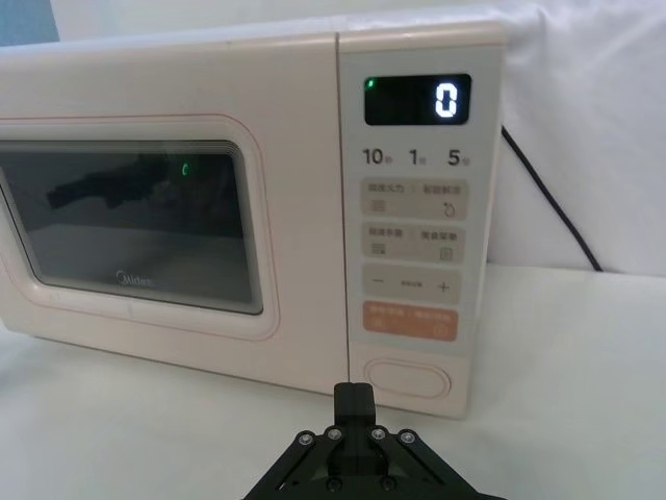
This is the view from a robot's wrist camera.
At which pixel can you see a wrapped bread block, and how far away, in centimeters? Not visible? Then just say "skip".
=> skip
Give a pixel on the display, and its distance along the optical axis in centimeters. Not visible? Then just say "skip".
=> (417,100), 20.6 cm
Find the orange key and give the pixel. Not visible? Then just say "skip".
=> (409,321)
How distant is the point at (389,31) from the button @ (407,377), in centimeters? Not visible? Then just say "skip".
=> 20.9 cm
